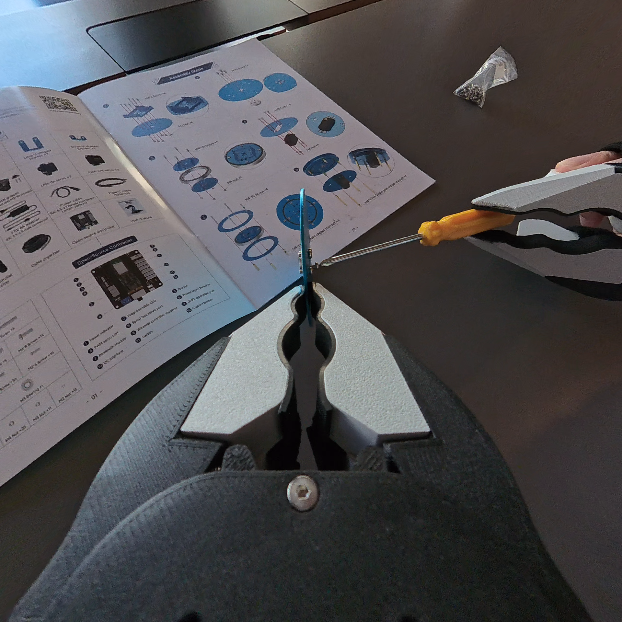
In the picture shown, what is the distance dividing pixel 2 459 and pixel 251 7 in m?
0.53

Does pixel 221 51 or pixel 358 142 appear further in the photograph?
pixel 221 51

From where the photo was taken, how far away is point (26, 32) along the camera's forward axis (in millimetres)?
281

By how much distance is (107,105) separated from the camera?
247 millimetres

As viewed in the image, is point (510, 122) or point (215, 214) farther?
point (510, 122)

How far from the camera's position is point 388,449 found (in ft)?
0.20

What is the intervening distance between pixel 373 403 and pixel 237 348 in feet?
0.16

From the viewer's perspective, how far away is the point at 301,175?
0.782 ft

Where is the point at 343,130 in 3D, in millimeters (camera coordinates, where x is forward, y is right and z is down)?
(267, 33, -185)

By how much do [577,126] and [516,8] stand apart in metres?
0.28

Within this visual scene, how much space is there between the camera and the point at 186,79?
27.4 cm

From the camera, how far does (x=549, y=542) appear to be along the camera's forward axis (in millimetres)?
147

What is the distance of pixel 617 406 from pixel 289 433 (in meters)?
0.23

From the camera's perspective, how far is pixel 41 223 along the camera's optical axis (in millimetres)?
176

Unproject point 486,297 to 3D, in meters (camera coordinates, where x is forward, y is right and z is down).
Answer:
(0.206, 0.139, -0.010)

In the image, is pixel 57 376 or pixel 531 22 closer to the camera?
pixel 57 376

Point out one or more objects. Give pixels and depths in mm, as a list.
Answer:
- open assembly booklet (151, 208): 201 mm
- screwdriver (454, 227): 171 mm
- dark table (471, 370): 182 mm
- thin blue round plate (304, 232): 120 mm

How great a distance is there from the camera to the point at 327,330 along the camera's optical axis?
0.326 feet
